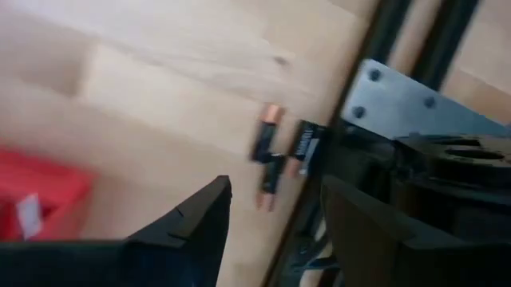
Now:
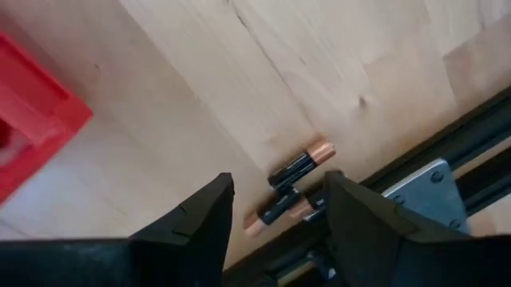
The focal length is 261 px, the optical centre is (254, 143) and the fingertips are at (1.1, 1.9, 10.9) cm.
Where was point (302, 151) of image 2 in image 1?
[261, 122]
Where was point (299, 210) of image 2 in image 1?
[289, 168]
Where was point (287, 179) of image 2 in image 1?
[261, 148]
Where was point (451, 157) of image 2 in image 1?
[374, 53]
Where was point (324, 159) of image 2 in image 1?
[279, 117]
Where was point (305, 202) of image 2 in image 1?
[291, 160]
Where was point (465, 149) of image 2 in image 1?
[380, 40]
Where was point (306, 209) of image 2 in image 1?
[293, 164]
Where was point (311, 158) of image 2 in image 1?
[269, 122]
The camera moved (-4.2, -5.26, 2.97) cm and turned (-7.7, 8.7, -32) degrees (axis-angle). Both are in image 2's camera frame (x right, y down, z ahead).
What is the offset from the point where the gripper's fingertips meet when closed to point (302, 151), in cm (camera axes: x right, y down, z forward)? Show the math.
Same point in image 1: (261, 122)
Lens distortion: small
With the camera's turn undone = (261, 122) rotated by (7.7, -8.7, 32) degrees = (243, 84)
Parallax in y = 84 - 151 = -67 px
Pixels from centre = 84 - 143 = -59 px
Depth = (focal length * move down - pixels from centre * move ahead) / parallax = (261 * (-5.26) - (-59) * 2.97) / (-67) = (-1372.86 - (-175.23)) / (-67) = -1197.63 / (-67) = 17.9 cm
Right of the camera = (x - centre x) * depth / focal length = (302 - 254) * 17.9 / 261 = 3.3 cm
Down from the camera = (y - centre y) * depth / focal length = (151 - 143) * 17.9 / 261 = 0.5 cm
From the fingertips = (right, down, depth) - fingertips = (3.3, 0.5, 17.9) - (1.1, 1.9, 10.9) = (2.2, -1.4, 7.0) cm
Between the fingers? no
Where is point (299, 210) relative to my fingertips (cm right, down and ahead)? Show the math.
Same point in image 1: (289, 168)
Lens distortion: small
With the camera's turn undone = (289, 168) rotated by (7.7, -8.7, 32) degrees = (242, 138)
Parallax in y = 138 - 210 = -72 px
Pixels from centre = 138 - 143 = -5 px
Depth = (focal length * move down - pixels from centre * move ahead) / parallax = (261 * (-5.26) - (-5) * 2.97) / (-72) = (-1372.86 - (-14.85)) / (-72) = -1358.01 / (-72) = 18.9 cm
Right of the camera = (x - centre x) * depth / focal length = (299 - 254) * 18.9 / 261 = 3.3 cm
Down from the camera = (y - centre y) * depth / focal length = (210 - 143) * 18.9 / 261 = 4.9 cm
From the fingertips = (right, down, depth) - fingertips = (3.3, 4.9, 18.9) - (1.1, 1.9, 10.9) = (2.2, 3.0, 8.0) cm
Between the fingers? no
